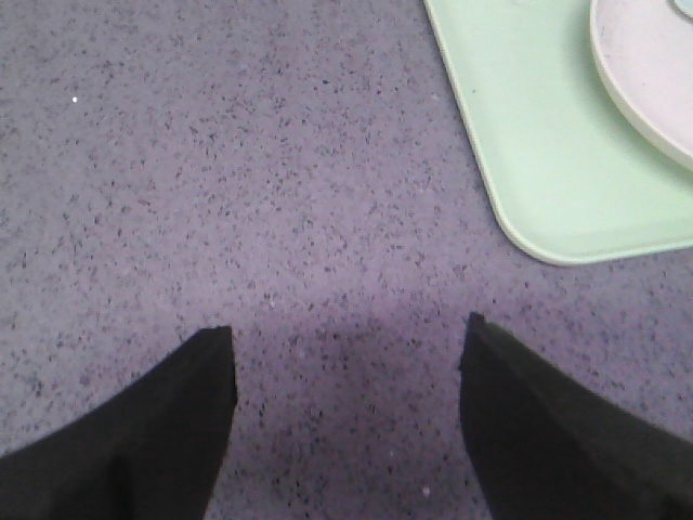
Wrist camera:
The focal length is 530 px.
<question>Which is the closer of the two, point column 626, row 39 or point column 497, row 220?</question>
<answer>point column 497, row 220</answer>
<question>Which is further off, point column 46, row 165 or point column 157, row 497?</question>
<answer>point column 46, row 165</answer>
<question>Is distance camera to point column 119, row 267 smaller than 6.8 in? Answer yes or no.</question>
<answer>no</answer>
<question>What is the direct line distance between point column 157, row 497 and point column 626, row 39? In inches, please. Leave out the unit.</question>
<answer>13.9</answer>
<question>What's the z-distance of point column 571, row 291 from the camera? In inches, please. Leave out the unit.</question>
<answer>10.1</answer>
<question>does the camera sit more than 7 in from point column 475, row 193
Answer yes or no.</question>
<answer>yes</answer>
